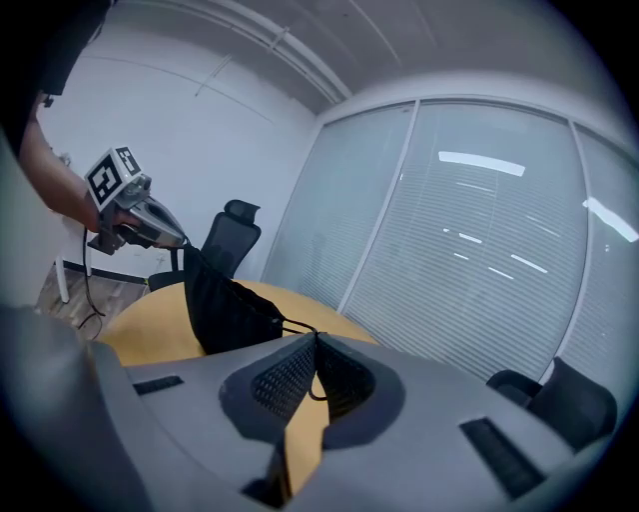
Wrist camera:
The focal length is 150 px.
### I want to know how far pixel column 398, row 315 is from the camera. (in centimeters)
The depth is 65.8 cm.

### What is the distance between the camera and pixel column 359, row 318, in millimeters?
Close to 797 mm.

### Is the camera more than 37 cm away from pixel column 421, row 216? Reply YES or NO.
YES

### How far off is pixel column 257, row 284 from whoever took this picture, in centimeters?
Close to 78.6 cm.

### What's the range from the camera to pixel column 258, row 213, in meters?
Maybe 1.454 m.

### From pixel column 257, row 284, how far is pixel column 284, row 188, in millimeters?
The distance is about 1131 mm.

